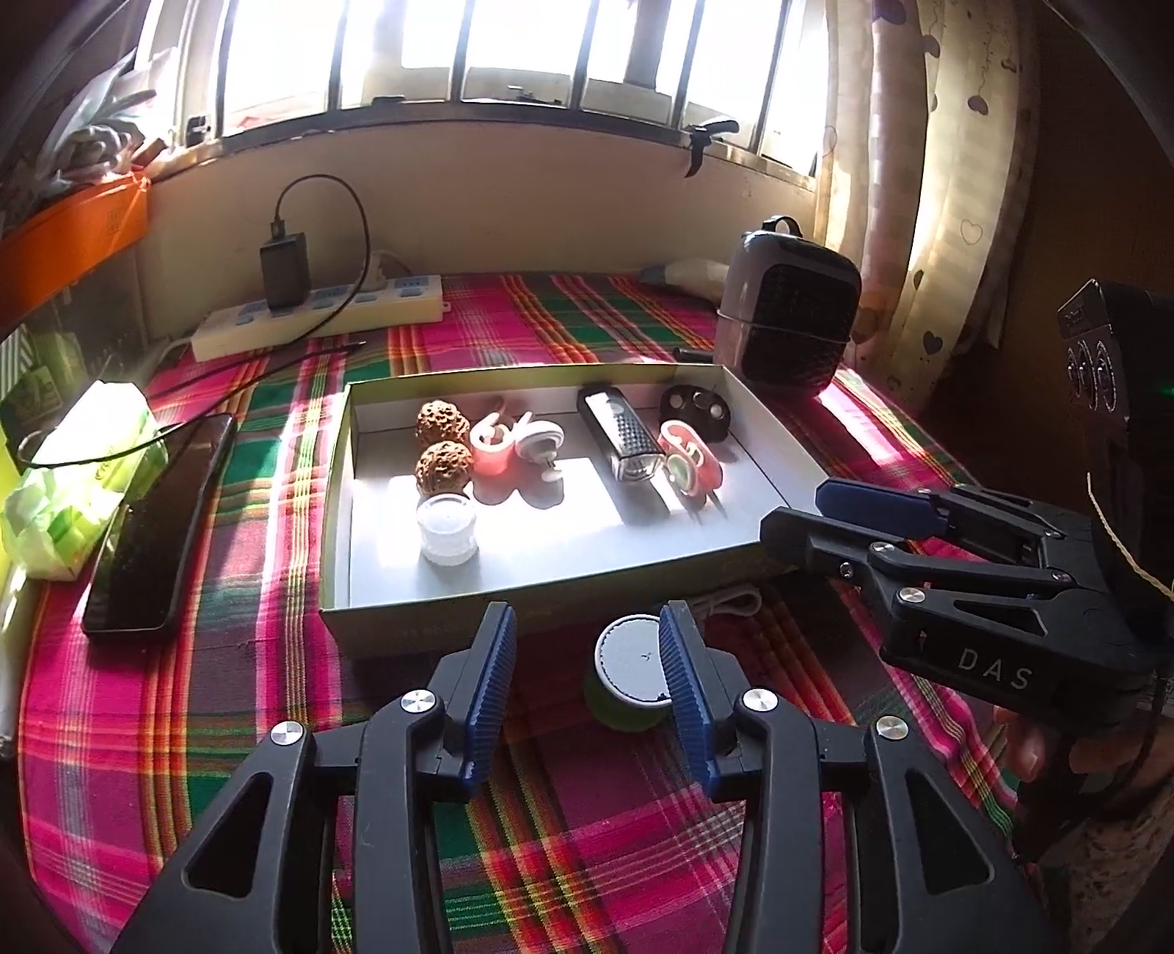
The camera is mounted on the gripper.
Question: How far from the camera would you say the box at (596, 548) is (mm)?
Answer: roughly 209 millimeters

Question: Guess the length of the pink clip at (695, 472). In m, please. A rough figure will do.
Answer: roughly 0.05 meters

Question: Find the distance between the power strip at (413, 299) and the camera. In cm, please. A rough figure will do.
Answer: roughly 35 centimeters

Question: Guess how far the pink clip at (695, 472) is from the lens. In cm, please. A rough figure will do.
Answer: roughly 24 centimeters

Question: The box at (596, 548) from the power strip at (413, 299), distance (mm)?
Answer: roughly 289 millimeters

